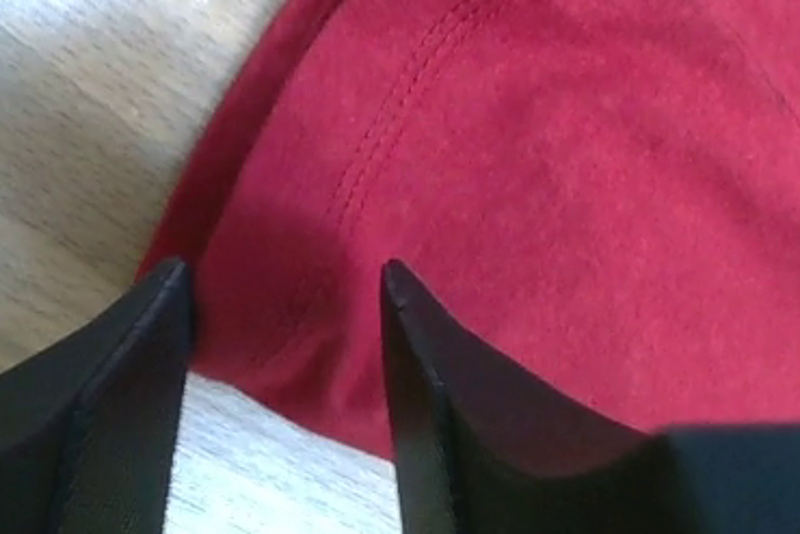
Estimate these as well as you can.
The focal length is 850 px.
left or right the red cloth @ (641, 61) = right
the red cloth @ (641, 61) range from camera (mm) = 188
